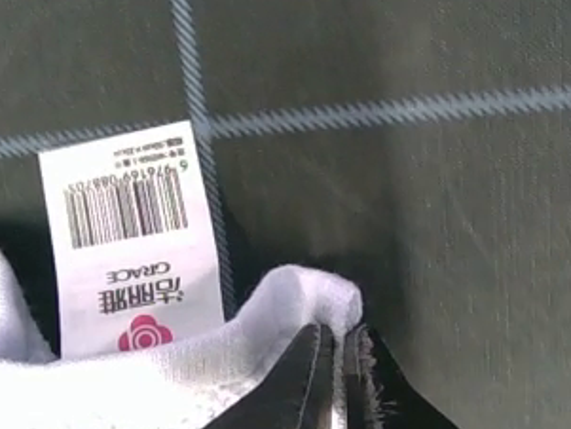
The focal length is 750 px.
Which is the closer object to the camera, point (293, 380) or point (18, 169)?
point (293, 380)

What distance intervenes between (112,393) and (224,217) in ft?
0.147

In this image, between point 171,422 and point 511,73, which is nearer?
point 511,73

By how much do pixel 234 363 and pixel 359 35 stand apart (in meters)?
0.069

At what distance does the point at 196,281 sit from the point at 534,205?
6.8cm

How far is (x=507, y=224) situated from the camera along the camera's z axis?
137 millimetres

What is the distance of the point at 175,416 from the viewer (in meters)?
0.156

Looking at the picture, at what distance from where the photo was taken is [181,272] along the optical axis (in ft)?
0.496

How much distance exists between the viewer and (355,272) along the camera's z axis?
14.6cm

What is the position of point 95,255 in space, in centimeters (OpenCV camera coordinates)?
(-3.8, 0.8, 15.4)

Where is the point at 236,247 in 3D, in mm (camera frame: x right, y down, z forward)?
(-9, 7, 149)

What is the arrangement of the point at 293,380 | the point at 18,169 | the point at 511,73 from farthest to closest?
the point at 18,169 > the point at 511,73 > the point at 293,380

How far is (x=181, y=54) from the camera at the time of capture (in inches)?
5.52

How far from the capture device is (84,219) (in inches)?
6.00

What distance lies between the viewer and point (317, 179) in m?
0.142

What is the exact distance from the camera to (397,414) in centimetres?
9.4

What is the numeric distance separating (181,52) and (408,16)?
0.042 meters

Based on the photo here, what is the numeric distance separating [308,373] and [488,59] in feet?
0.208

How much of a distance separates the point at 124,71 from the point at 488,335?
8.7 centimetres

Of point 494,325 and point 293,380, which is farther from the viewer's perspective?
point 494,325

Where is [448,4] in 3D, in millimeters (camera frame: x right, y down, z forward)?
(28, -36, 129)

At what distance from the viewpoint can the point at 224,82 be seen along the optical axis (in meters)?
0.140

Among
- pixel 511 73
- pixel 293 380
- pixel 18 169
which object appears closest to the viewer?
pixel 293 380
